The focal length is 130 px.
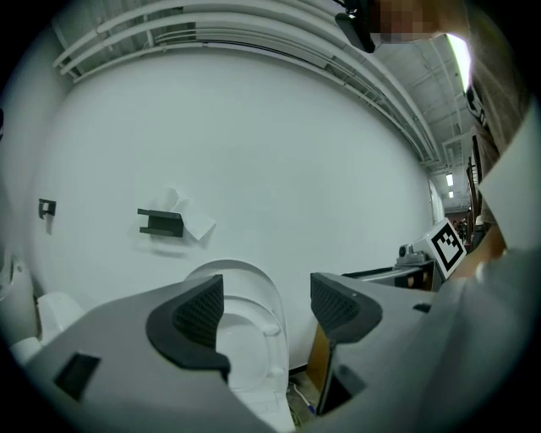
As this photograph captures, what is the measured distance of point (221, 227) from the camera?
1.739 ft

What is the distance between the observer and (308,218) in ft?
2.136

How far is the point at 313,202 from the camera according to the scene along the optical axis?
66.9 cm

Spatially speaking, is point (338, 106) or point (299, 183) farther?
point (338, 106)

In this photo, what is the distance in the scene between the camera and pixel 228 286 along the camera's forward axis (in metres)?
0.368

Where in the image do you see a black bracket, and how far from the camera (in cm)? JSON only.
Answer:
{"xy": [161, 222], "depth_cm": 42.8}

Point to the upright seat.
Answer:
[249,331]

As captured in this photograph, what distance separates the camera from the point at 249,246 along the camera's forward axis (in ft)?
1.828

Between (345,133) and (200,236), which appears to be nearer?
(200,236)

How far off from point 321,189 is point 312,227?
234mm

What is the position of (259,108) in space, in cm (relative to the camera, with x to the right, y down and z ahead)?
(-6.5, -64.7, 64.1)

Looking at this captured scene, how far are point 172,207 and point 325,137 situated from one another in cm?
97.4

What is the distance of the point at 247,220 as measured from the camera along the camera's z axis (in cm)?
56.5

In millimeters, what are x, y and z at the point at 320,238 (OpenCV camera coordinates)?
(278, 126, 662)

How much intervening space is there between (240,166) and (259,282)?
0.504 meters

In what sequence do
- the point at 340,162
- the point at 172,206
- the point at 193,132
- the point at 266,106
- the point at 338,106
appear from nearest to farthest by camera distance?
the point at 172,206 < the point at 193,132 < the point at 266,106 < the point at 340,162 < the point at 338,106

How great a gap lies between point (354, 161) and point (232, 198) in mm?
902

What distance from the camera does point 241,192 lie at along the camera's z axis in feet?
1.868

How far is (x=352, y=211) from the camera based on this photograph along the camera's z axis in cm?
74.6
